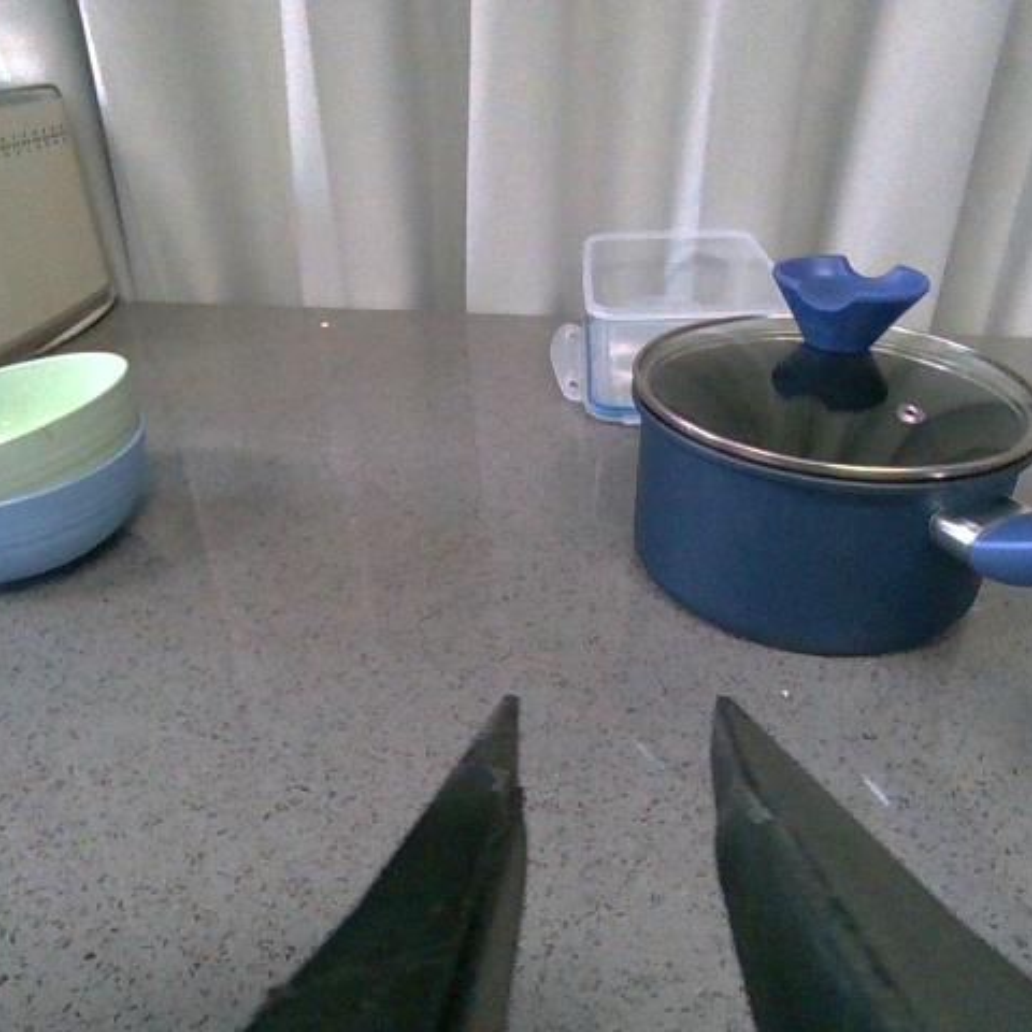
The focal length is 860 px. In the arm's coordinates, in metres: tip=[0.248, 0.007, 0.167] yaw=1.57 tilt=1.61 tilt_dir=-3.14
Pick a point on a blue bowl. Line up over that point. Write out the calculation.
Blue bowl: at (13, 538)
Spot straight below the gripper: below the image
Offset right in the image ≈ -0.219 m
Offset up in the image ≈ 0.221 m
Image right, in the arm's axes = (cos(yaw), sin(yaw)) = (cos(1.57), sin(1.57)) = (0.001, 1.000)
Image up, in the arm's axes = (-sin(yaw), cos(yaw)) = (-1.000, 0.001)
Move = offset right × image right + offset up × image up = -0.219 × (0.001, 1.000) + 0.221 × (-1.000, 0.001) = (-0.221, -0.219) m
New position = tip + move = (0.248, 0.007) + (-0.221, -0.219) = (0.027, -0.212) m
Distance to move = √((-0.221)² + (-0.219)²) = 0.311 m
Lined up before moving (within 0.02 m)? 0.311 ≥ 0.02, so no
